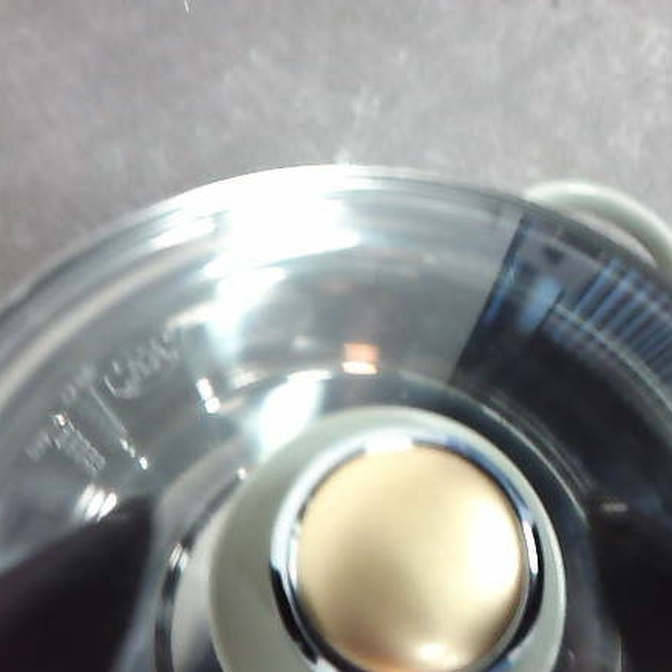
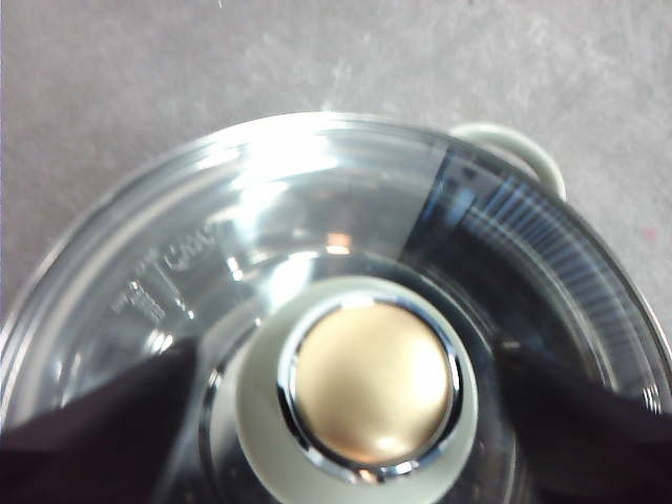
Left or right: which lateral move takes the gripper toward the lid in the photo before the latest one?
left
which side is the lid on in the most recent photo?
left
